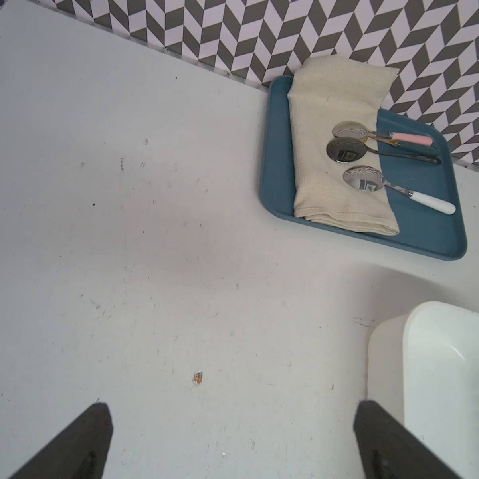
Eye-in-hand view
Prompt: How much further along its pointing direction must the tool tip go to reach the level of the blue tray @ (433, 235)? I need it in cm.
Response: 29.1 cm.

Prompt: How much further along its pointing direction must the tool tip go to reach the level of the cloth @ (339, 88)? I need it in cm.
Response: 38.1 cm.

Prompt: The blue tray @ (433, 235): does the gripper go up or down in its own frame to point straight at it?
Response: Down.

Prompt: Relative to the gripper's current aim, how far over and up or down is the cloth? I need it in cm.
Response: Right 18.8 cm; up 10.5 cm.

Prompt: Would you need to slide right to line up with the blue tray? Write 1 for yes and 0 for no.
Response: 1

